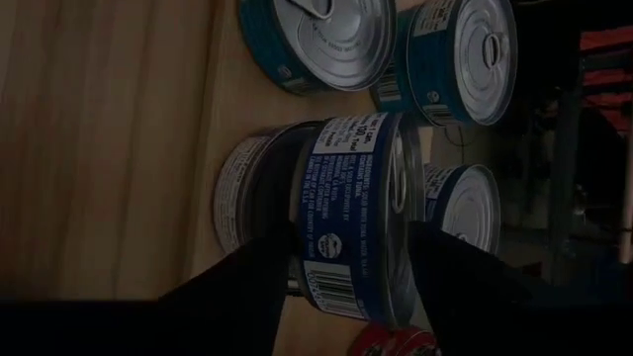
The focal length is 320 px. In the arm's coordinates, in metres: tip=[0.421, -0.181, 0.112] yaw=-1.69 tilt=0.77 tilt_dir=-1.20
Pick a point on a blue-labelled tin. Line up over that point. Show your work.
Blue-labelled tin: pixel (346, 198)
Spot straight below the gripper: (349, 234)
Error right in the image ≈ -0.006 m
Error up in the image ≈ 0.012 m
Image right, in the arm's axes = (cos(yaw), sin(yaw)) = (cos(-1.69), sin(-1.69)) = (-0.119, -0.993)
Image up, in the arm's axes = (-sin(yaw), cos(yaw)) = (0.993, -0.119)
Move = error right × image right + error up × image up = -0.006 × (-0.119, -0.993) + 0.012 × (0.993, -0.119) = (0.013, 0.005) m
Goal = tip + move = (0.421, -0.181) + (0.013, 0.005) = (0.434, -0.176) m
Length of the move = √(0.013² + 0.005²) = 0.014 m
Lined up already (within 0.02 m)? 0.014 < 0.02, so yes
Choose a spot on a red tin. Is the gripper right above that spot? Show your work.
Red tin: pixel (396, 340)
Spot straight below the gripper: (349, 234)
Error right in the image ≈ 0.103 m
Error up in the image ≈ -0.095 m
Image right, in the arm's axes = (cos(yaw), sin(yaw)) = (cos(-1.69), sin(-1.69)) = (-0.119, -0.993)
Image up, in the arm's axes = (-sin(yaw), cos(yaw)) = (0.993, -0.119)
Move = error right × image right + error up × image up = 0.103 × (-0.119, -0.993) + (-0.095) × (0.993, -0.119) = (-0.107, -0.091) m
Goal = tip + move = (0.421, -0.181) + (-0.107, -0.091) = (0.314, -0.272) m
Length of the move = √((-0.107)² + (-0.091)²) = 0.140 m
Lined up (within 0.02 m)? 0.140 ≥ 0.02, so no
